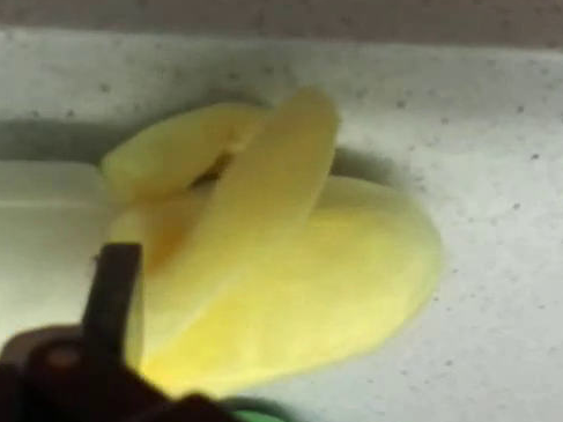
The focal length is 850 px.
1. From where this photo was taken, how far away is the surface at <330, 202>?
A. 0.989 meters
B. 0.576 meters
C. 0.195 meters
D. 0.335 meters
C.
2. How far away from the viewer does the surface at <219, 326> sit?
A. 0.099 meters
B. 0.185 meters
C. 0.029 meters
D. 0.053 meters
B.
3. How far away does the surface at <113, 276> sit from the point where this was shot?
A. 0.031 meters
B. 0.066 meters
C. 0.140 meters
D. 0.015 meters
C.
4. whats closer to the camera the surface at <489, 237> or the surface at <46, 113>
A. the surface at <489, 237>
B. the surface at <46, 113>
B.
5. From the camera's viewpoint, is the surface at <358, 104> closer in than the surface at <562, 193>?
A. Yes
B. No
A.
